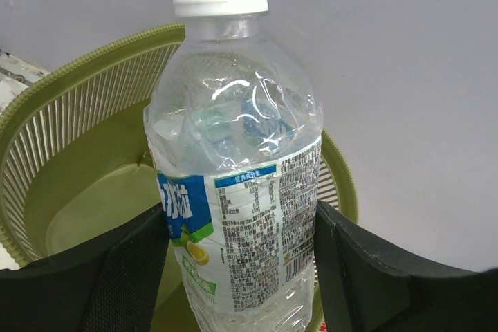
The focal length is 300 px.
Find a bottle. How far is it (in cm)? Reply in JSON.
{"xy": [234, 112], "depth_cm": 9.7}
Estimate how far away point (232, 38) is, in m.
0.099
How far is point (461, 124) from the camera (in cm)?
36.9
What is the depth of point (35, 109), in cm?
17.4
